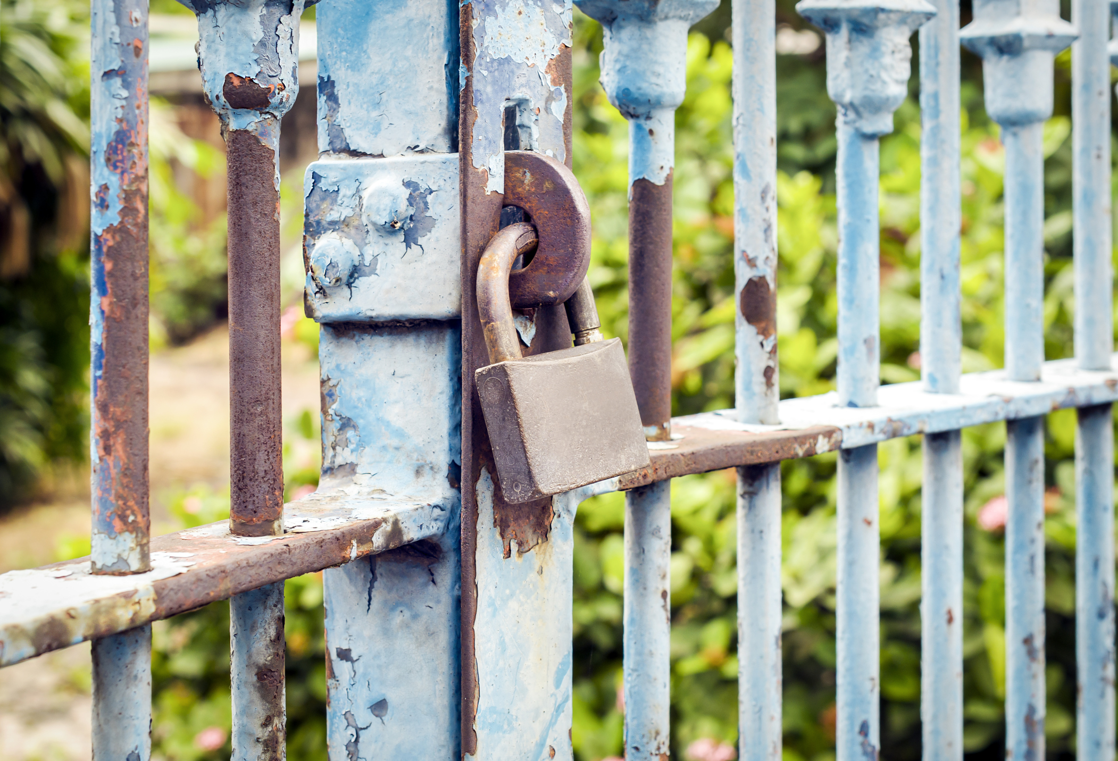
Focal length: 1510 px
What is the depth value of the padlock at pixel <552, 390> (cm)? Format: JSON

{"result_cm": 45.6}

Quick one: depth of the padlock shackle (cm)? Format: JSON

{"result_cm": 46.1}

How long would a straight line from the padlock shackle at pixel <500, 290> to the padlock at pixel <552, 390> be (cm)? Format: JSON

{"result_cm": 3.5}

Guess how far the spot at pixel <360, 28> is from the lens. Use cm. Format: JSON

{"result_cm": 48.8}

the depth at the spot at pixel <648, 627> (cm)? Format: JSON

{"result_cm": 55.0}

